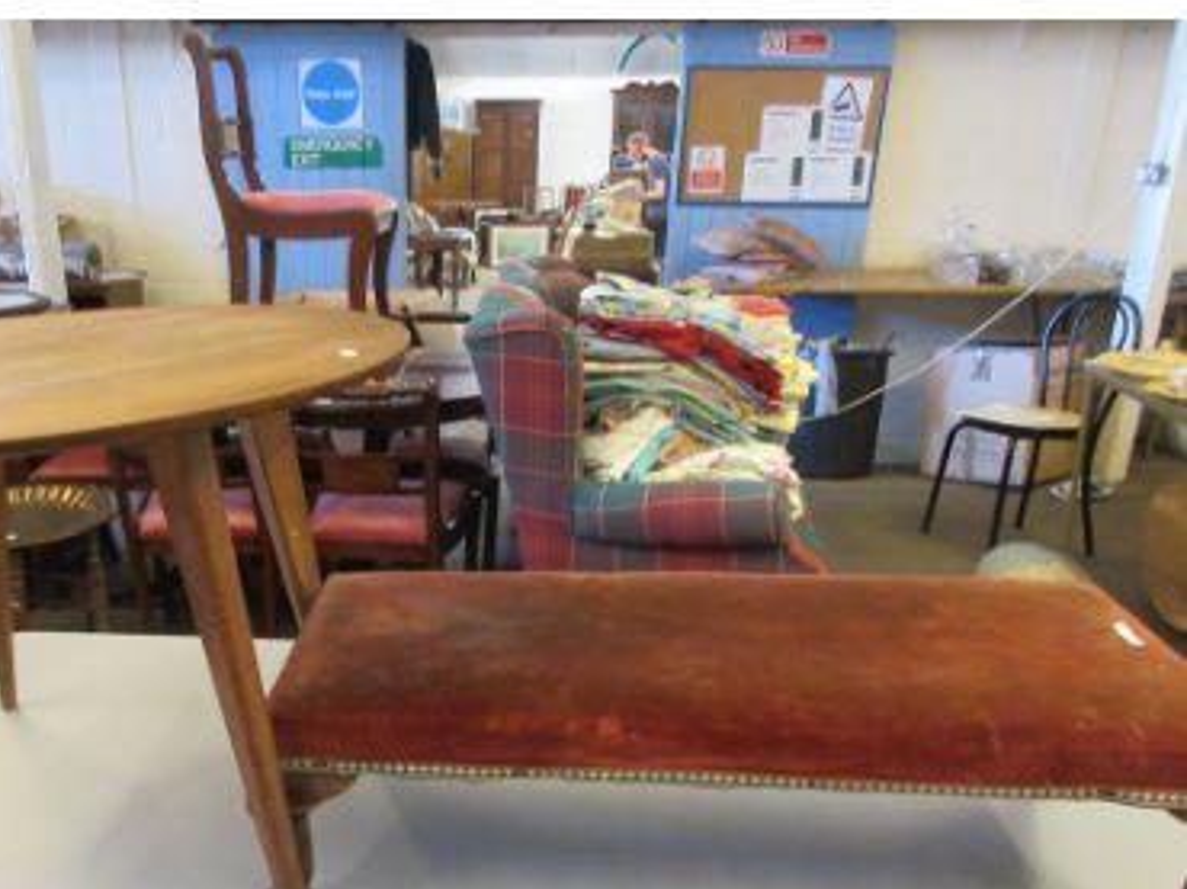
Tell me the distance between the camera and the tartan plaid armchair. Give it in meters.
2.83
